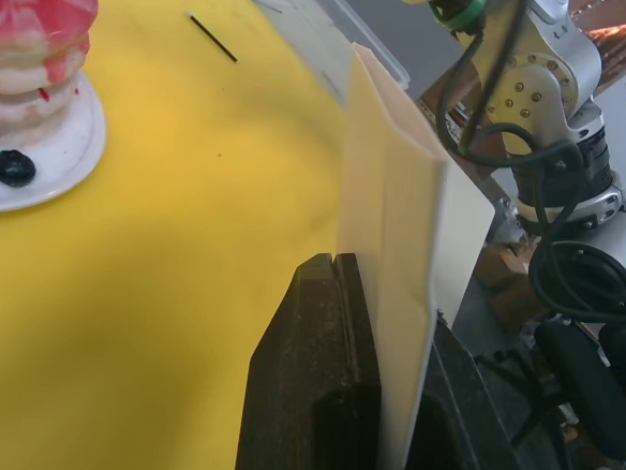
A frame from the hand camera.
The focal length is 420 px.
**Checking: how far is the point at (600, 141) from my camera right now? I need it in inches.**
Approx. 11.0 inches

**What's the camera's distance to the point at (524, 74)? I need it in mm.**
Approx. 262 millimetres

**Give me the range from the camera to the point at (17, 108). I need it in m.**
Approx. 0.143 metres

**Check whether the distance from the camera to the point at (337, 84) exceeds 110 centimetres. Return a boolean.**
False

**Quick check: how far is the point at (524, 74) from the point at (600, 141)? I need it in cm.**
Approx. 7.2 centimetres

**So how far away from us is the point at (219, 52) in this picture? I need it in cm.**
Approx. 32.8 centimetres

